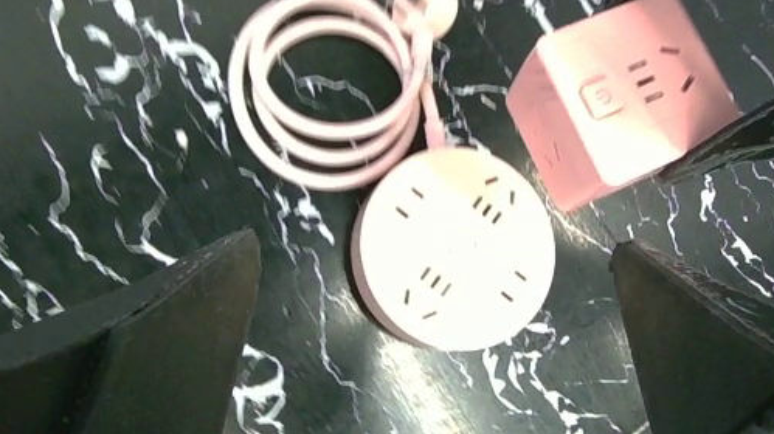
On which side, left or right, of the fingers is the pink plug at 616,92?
Right

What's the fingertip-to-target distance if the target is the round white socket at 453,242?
14.8 cm

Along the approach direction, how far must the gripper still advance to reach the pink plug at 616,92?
7.4 cm

